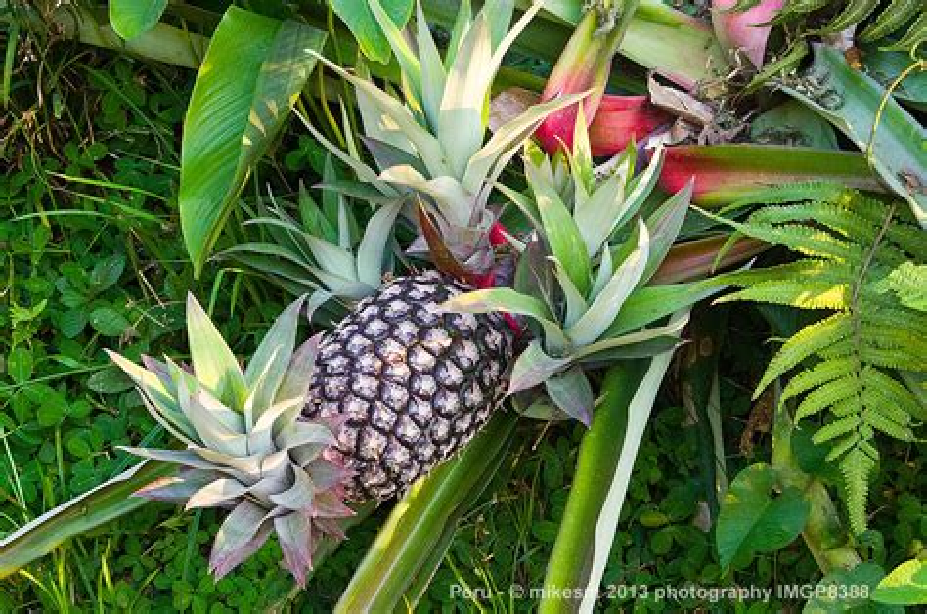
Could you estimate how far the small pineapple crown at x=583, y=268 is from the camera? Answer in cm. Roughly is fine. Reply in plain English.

The camera is separated from the small pineapple crown at x=583, y=268 by 124 cm.

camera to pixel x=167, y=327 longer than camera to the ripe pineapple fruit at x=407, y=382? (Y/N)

Y

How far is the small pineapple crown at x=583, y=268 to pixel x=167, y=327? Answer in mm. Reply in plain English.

A string stretched from the small pineapple crown at x=583, y=268 to pixel x=167, y=327 would measure 378 mm.

